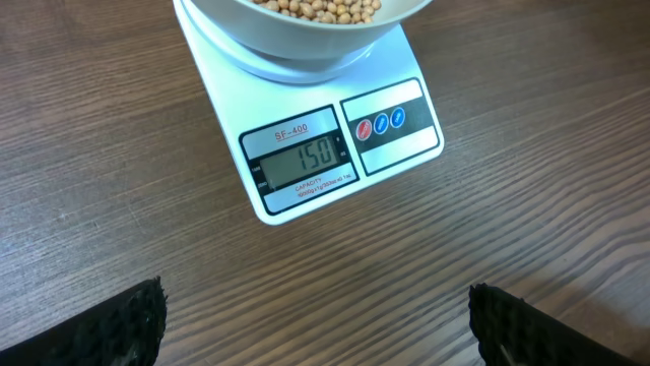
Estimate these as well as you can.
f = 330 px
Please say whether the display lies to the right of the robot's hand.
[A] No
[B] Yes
A
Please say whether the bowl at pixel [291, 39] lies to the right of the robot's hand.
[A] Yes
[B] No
B
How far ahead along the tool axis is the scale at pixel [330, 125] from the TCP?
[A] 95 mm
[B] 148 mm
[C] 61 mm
B
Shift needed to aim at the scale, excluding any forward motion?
3 mm to the right, then 9 mm up
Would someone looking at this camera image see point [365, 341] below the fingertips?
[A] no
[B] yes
B
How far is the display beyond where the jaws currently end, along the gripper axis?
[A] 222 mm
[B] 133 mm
B
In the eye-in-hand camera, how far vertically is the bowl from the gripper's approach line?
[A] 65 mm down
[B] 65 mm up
B
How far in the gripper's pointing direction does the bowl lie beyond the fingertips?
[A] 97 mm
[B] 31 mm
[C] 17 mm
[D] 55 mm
A
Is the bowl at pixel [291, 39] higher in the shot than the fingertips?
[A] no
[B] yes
B
